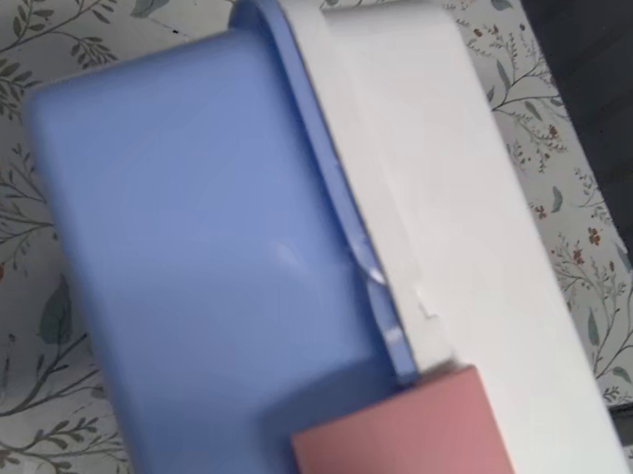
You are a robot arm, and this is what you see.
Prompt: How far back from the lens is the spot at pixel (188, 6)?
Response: about 35.7 cm

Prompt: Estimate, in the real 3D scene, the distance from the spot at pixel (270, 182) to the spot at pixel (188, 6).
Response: about 26.4 cm

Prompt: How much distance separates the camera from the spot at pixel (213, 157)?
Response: about 12.8 cm

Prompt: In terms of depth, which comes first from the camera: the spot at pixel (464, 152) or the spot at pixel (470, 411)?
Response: the spot at pixel (470, 411)

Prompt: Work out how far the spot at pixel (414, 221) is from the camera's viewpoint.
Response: about 14.3 cm

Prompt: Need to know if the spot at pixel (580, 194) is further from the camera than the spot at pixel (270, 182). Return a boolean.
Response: true

